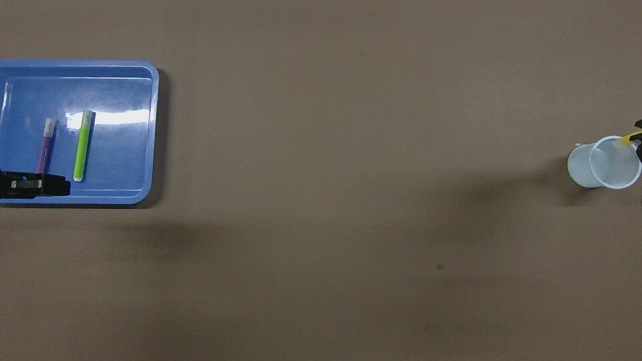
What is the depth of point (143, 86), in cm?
88.6
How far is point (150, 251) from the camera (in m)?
0.84
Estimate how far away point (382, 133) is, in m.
0.88
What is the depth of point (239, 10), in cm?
92.4
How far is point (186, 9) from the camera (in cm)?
91.7
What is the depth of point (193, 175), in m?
0.86
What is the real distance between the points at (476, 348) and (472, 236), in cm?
19.8
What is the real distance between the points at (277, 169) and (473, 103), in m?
0.40
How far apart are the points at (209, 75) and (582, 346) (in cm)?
86.3
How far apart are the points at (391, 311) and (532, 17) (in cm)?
63.9
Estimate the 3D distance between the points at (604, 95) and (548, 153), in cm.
16.0
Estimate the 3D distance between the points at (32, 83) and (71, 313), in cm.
44.2
